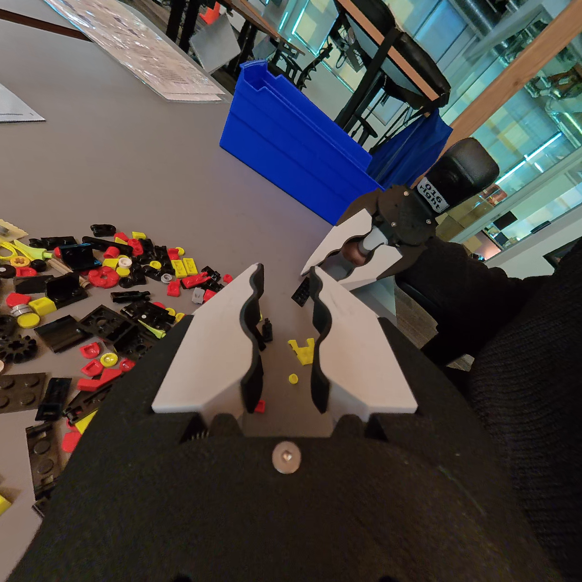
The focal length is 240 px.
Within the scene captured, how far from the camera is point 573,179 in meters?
3.187

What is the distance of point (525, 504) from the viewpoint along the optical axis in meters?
0.174

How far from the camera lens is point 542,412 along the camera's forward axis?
0.197m

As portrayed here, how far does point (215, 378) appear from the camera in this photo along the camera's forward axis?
0.071 meters

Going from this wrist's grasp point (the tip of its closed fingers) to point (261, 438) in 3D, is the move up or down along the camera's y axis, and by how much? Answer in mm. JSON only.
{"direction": "down", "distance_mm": 46}

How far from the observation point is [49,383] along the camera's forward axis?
4.51 inches

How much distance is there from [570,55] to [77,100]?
19.070 ft

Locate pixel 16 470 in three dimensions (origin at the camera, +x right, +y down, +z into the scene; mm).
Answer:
(-112, 73, 100)

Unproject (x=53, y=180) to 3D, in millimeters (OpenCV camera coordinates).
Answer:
(-178, -83, 183)

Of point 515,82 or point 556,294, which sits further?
point 515,82

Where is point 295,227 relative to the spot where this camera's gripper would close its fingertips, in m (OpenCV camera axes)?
(0.007, -0.081, 0.213)

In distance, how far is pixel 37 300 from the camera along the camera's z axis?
134 mm

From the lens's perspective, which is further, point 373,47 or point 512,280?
point 373,47

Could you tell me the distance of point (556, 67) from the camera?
356.7 centimetres

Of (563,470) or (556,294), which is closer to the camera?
(563,470)

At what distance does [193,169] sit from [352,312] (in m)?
0.291

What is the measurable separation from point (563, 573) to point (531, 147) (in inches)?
255.12

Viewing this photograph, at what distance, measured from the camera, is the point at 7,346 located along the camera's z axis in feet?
0.371

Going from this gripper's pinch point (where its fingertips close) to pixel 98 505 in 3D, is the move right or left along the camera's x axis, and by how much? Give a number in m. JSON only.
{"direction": "left", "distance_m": 0.036}

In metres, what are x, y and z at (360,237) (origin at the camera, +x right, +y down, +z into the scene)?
(0.077, -0.059, 0.269)

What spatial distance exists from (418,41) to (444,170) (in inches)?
275.13

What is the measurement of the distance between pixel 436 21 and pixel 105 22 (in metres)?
6.714

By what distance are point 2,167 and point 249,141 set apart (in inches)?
10.70

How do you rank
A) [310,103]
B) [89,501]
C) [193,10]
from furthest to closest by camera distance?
[193,10] → [310,103] → [89,501]

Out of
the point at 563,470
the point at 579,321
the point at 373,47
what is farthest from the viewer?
the point at 373,47

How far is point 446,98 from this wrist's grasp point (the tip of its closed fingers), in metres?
1.667

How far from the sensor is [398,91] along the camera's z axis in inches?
68.94
